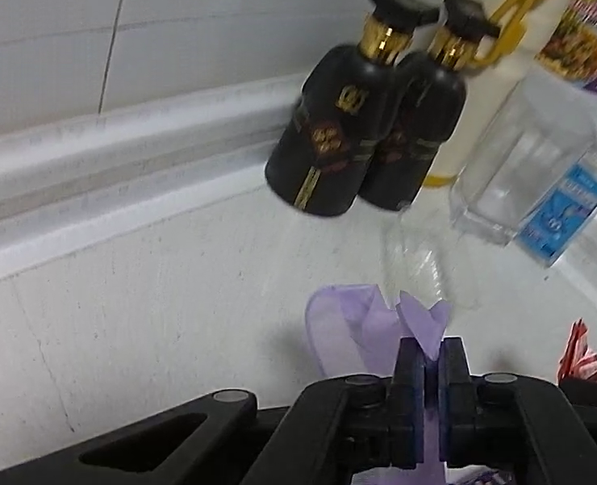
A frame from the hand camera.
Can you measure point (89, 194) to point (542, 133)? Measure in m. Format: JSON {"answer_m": 0.292}
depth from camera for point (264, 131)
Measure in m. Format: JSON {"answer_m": 0.374}
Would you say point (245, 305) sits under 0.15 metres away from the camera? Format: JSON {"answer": false}
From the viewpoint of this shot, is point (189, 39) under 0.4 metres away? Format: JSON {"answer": true}
